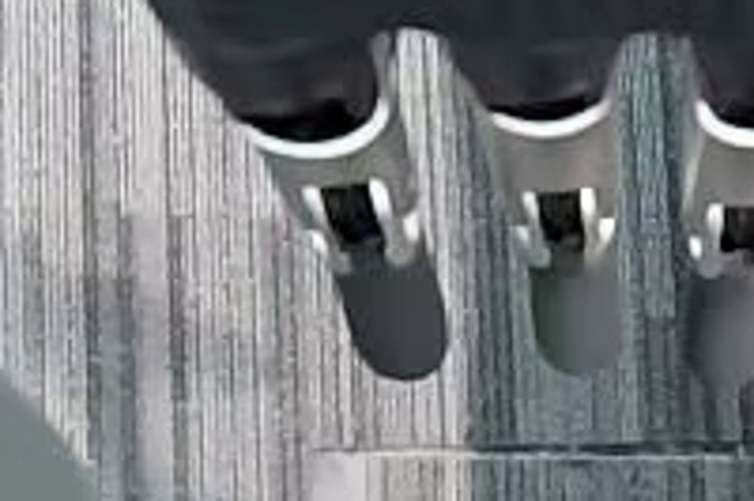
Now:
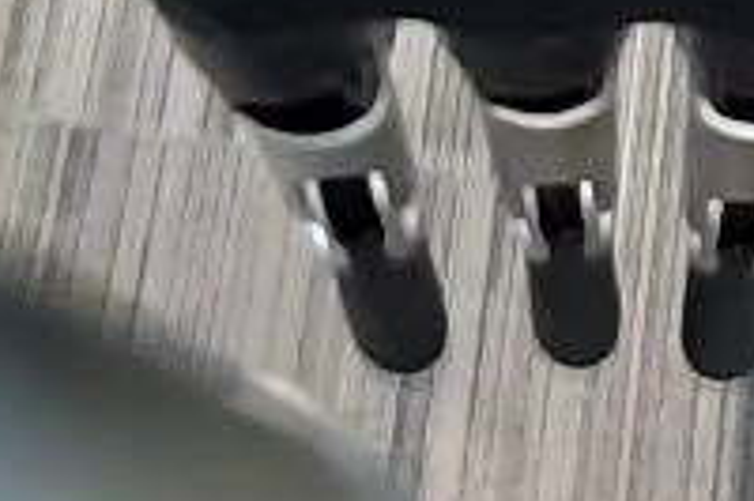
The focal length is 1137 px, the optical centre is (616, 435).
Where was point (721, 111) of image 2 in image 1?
on the gripper
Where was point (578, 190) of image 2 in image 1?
on the gripper
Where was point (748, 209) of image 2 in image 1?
on the gripper
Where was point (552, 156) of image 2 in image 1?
on the gripper
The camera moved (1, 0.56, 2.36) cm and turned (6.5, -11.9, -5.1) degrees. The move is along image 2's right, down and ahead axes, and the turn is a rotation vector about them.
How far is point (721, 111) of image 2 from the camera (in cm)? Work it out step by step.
Same point in image 1: it moves with the camera, so can't triangulate
Depth by eye ~ 13.9 cm
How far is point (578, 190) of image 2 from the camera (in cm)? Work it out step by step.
Same point in image 1: it moves with the camera, so can't triangulate
Depth by eye ~ 16.7 cm
